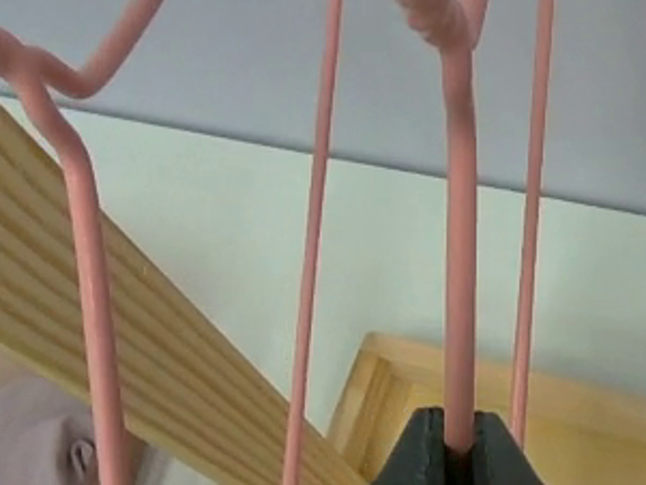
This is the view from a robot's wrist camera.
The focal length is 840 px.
(1) distance from the surface at (x=365, y=247) to the surface at (x=402, y=269)?
Solution: Around 3.6 cm, point to point.
(2) What's the straight distance from the surface at (x=136, y=200) over to the surface at (x=33, y=383)?
Solution: My estimate is 18.7 cm.
(3) How far does the camera sit from the surface at (x=136, y=200)?
Solution: Looks like 74.2 cm.
